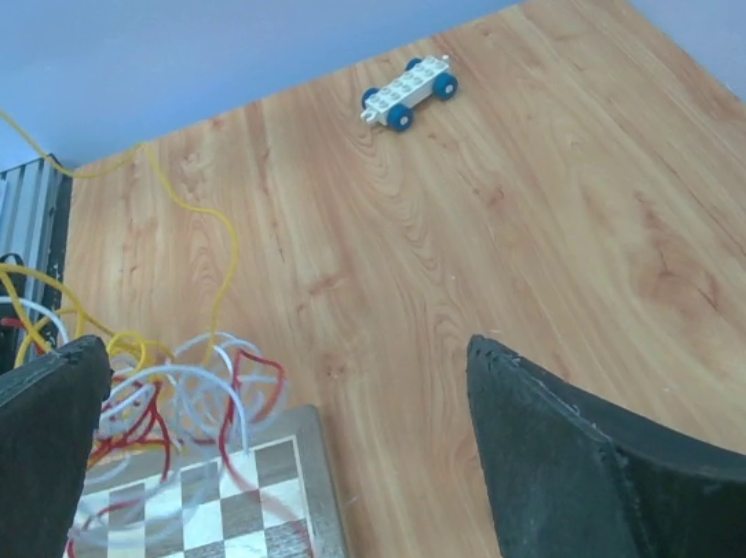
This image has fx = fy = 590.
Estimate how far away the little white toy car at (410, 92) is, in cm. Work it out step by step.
Actual size ≈ 10.9 cm
Edges: (368, 123), (449, 66)
Apparent size = √((449 − 368)² + (123 − 66)²) = 99 px
Distance = focal length × actual size / apparent size = 590 × 10.9 / 99 = 65.0 cm
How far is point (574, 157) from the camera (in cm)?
55.9
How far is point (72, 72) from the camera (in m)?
0.74
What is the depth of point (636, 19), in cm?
64.5
